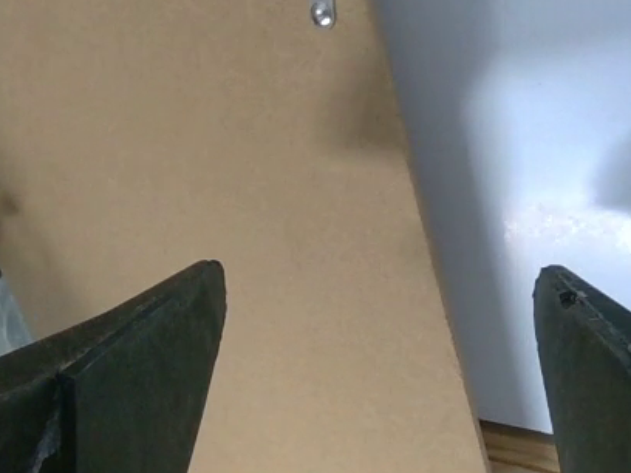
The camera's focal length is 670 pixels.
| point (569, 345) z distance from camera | 113 millimeters. |
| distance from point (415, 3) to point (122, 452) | 124 millimeters. |
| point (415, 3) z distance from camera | 169 millimeters. |
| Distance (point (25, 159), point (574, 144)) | 238 millimeters. |
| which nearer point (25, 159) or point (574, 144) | Point (574, 144). |
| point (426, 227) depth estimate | 177 millimeters. |
